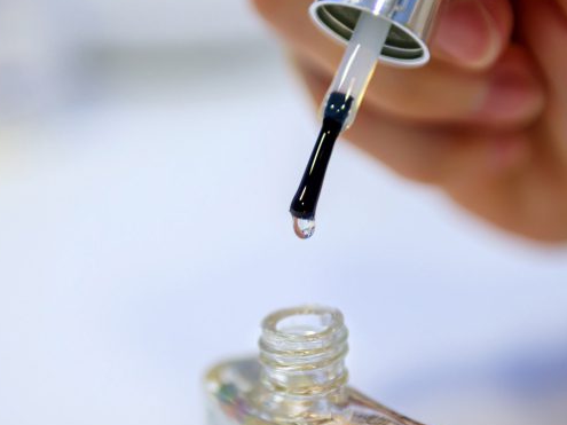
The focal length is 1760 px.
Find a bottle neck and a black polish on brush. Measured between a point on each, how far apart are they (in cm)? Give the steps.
Bottle neck: at (305, 353), depth ≈ 27.0 cm
Black polish on brush: at (319, 163), depth ≈ 25.9 cm
Offset across the image ≈ 2.9 cm
Depth offset = 27.0 - 25.9 = 1.1 cm
Straight-line distance = sqrt(offset across the image^2 + depth offset^2) = sqrt(2.9^2 + 1.1^2) = 3.1 cm
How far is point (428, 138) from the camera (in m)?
0.344
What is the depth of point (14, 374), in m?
0.348
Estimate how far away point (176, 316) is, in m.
0.371
